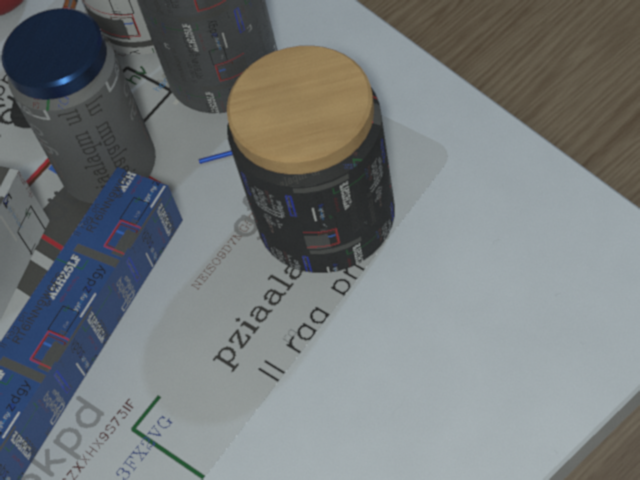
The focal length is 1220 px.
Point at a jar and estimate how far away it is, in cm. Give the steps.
Location: (76, 100)
Edges: (36, 13), (109, 176)
Size in the image = sqrt((109 - 36)^2 + (176 - 13)^2) = 179 px
Actual size: about 11.2 cm
Depth = focal length * actual size / size in the image = 1220 * 11.2 / 179 = 76.3 cm
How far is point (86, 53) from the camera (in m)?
0.71
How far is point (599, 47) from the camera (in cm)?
190.9
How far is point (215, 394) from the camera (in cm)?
72.8
